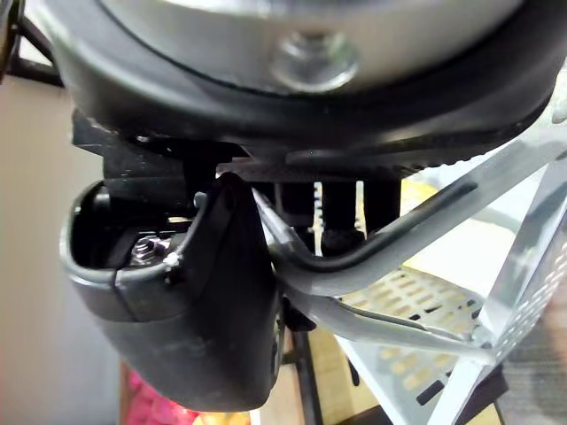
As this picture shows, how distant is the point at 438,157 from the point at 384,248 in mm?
29

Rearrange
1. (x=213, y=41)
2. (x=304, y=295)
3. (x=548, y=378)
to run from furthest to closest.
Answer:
(x=548, y=378) > (x=304, y=295) > (x=213, y=41)

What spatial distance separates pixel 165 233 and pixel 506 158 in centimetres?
11.2

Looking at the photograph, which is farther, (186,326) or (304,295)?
(304,295)

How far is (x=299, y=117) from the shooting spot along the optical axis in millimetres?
48

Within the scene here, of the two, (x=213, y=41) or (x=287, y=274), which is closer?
(x=213, y=41)

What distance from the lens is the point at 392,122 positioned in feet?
0.162

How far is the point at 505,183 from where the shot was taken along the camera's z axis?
90 mm

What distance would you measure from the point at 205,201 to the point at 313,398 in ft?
1.333

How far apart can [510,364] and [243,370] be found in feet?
2.664

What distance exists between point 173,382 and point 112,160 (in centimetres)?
5.4

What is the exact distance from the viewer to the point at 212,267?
0.057 metres

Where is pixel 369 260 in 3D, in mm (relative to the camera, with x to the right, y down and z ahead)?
(24, 13, 78)

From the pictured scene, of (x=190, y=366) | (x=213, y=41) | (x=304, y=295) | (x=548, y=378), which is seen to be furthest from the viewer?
(x=548, y=378)

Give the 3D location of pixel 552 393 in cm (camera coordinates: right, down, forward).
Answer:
(55.6, 37.5, 54.3)

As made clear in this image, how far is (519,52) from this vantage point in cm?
4.4

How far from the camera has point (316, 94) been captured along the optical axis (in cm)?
4.7

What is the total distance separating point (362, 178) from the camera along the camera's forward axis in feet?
0.263

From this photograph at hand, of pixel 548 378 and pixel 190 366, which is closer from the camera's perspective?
pixel 190 366

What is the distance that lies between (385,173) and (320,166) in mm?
20

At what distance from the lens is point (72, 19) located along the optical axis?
1.60 inches

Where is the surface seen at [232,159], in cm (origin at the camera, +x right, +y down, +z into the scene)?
(-1.6, -1.6, 7.8)

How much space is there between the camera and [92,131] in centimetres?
6.1
